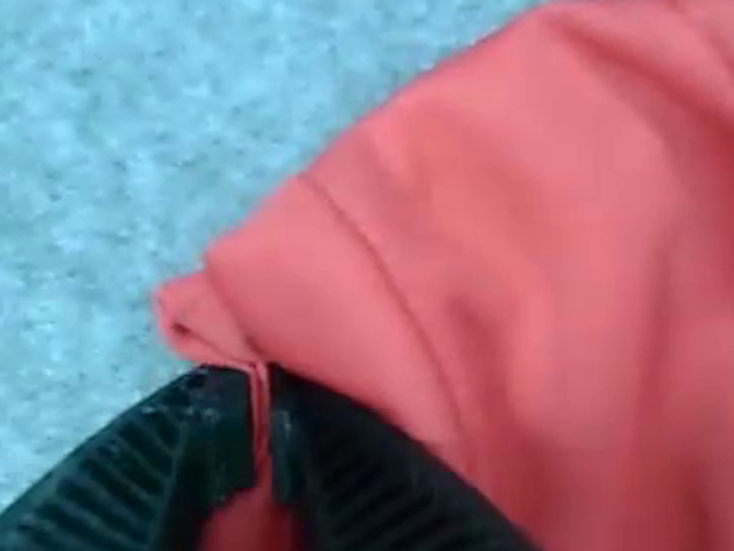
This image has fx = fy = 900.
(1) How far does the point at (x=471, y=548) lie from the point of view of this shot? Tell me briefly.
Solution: Around 0.098 metres.
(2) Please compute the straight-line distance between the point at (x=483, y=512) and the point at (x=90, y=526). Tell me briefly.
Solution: Estimated: 0.044 metres.
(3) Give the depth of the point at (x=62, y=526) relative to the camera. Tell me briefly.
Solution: 0.098 metres or so.
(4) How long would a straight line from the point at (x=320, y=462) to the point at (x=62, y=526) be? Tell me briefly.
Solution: Close to 0.032 metres.
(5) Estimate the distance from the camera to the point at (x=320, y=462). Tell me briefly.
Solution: About 0.115 metres from the camera.
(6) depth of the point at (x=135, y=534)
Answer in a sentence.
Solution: It's roughly 0.098 metres from the lens.
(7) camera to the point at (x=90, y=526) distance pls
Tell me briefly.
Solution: About 0.099 metres from the camera.
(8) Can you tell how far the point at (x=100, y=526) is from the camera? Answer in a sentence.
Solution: It's about 0.099 metres away.
